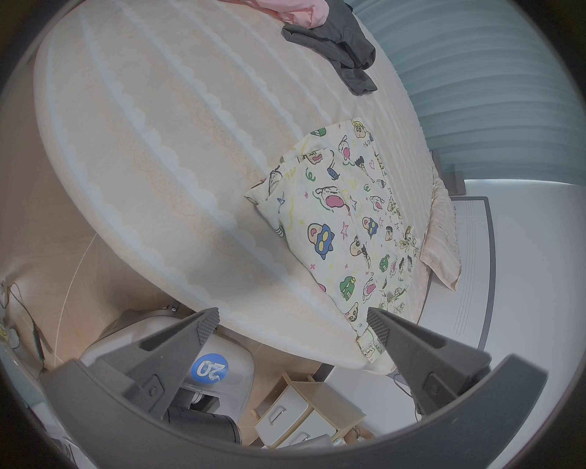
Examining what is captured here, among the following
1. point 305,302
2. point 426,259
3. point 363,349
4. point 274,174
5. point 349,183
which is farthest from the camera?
point 426,259

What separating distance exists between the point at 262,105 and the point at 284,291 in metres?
0.240

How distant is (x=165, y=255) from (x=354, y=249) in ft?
0.868

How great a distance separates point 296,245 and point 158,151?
0.589 feet

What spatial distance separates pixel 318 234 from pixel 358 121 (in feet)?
0.873

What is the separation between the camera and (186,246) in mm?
133

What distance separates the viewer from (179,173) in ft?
0.406

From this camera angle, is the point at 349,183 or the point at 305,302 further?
the point at 349,183

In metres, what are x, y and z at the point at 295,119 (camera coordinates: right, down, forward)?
(0.004, -0.162, 0.193)

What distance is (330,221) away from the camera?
0.740 ft

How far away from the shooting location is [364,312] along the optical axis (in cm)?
31.7

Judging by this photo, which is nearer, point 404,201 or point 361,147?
point 361,147

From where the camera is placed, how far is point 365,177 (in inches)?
11.08

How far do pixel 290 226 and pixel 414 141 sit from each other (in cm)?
82.3

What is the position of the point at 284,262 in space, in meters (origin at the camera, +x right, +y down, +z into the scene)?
(-0.010, 0.035, 0.194)

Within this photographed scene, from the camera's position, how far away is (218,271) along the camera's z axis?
15.2cm

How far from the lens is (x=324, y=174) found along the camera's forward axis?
0.219 meters

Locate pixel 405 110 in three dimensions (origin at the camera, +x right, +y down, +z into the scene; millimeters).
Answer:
(559, -618, 549)

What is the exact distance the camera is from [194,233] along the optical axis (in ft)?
0.446

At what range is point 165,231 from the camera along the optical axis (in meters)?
0.121

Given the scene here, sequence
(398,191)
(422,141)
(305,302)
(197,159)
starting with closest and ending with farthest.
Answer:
(197,159) → (305,302) → (398,191) → (422,141)

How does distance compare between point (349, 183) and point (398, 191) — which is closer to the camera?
point (349, 183)

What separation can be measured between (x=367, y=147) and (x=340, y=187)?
0.507 ft
